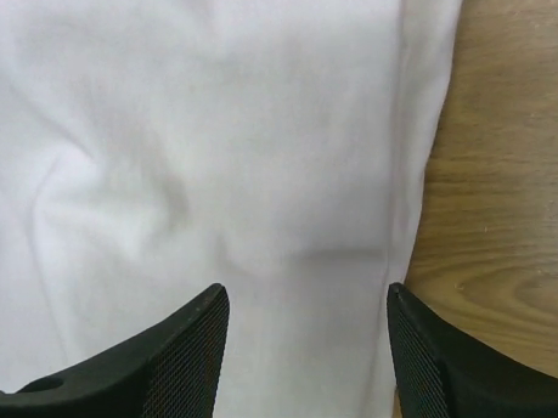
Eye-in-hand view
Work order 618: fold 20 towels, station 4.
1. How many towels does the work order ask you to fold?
The work order asks for 20 towels to be folded.
2. Estimate how far from the lens the point at column 150, row 417 is. I need it in millimeters. A rough figure will do.
86 mm.
3. am i right that the point at column 170, row 380 is further from camera than the point at column 89, row 159
Yes or no?
No.
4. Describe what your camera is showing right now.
Two black gripper fingers are held over a piece of white fabric with soft folds, lying on a brown wood-grained surface.
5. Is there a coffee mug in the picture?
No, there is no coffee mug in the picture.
6. Is the point at column 420, row 405 farther from the camera than the point @ column 175, row 122, or is it the other way around?
The point @ column 175, row 122.
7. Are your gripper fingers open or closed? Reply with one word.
Open
